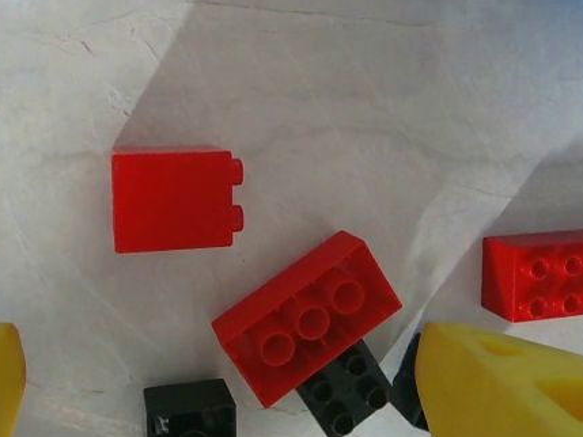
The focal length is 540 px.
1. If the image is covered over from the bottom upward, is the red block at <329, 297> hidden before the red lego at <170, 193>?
yes
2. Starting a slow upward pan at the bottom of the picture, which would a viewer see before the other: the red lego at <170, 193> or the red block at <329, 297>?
the red block
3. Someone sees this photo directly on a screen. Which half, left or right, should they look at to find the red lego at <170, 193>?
left
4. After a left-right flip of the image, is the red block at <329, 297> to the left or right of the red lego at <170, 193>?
left
